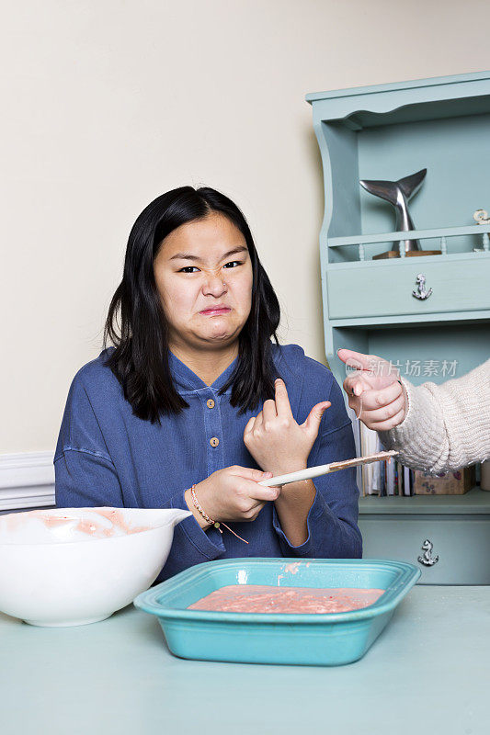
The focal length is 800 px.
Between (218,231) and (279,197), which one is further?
(279,197)

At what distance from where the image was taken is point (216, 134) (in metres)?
2.32

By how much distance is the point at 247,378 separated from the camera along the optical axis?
58.2 inches

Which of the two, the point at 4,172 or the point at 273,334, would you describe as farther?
the point at 4,172

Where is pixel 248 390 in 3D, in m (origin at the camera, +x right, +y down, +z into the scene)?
(0.01, 0.04, 1.47)

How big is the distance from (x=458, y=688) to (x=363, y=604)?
7.6 inches

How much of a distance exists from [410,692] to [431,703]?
0.09 feet

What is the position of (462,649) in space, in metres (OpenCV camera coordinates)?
(0.22, 0.29, 0.82)

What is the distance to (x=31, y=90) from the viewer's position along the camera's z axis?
6.32 ft

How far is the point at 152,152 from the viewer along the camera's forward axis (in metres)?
2.18

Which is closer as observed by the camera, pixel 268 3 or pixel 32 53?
pixel 32 53

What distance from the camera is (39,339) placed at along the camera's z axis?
196 cm

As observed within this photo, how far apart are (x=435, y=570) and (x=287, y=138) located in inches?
52.6

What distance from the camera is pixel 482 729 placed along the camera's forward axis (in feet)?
2.12

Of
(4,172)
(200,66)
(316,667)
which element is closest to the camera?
(316,667)

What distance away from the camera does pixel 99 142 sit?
6.79 ft

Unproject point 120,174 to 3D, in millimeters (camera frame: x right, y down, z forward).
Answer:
(-328, -512, 2117)

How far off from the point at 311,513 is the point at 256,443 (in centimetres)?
15

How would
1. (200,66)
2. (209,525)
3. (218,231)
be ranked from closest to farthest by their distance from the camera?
(209,525) < (218,231) < (200,66)

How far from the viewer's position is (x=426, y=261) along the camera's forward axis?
7.09 feet

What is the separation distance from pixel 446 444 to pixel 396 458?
0.08m

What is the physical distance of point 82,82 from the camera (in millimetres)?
2031

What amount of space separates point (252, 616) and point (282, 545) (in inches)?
23.1
